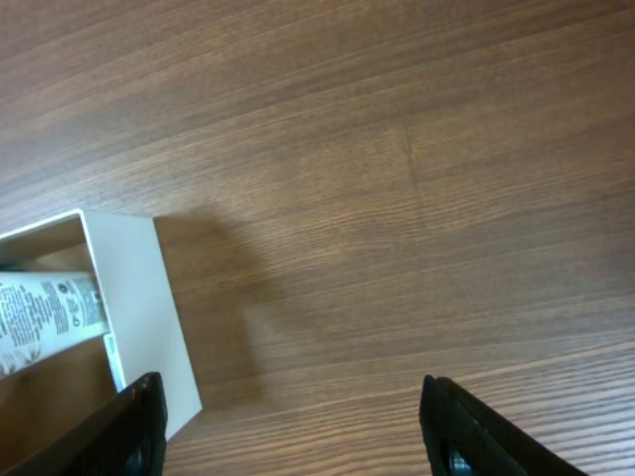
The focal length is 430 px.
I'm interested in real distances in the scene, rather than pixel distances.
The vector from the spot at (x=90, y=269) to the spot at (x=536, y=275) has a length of 40.1 centimetres.
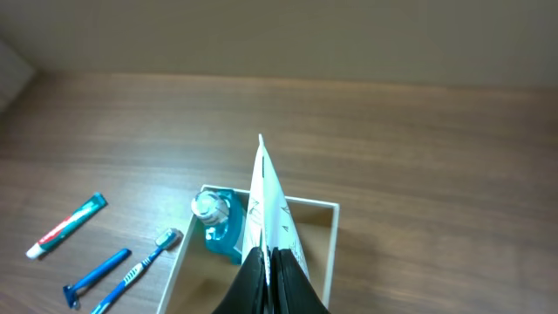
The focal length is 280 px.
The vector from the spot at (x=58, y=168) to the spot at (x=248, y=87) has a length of 43.5 centimetres.
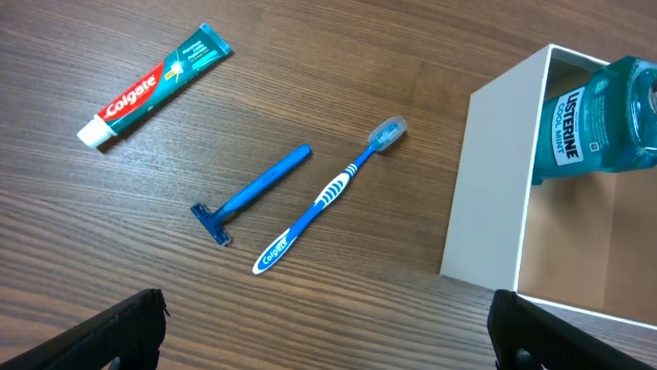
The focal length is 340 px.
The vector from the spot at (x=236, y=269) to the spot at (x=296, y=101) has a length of 16.0 centimetres.
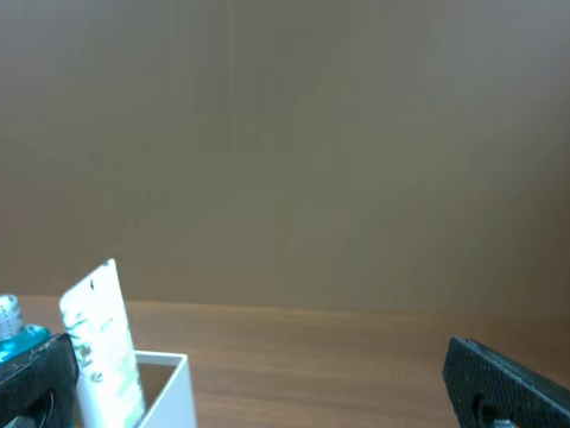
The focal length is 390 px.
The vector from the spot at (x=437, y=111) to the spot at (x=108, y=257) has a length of 60.9 centimetres.
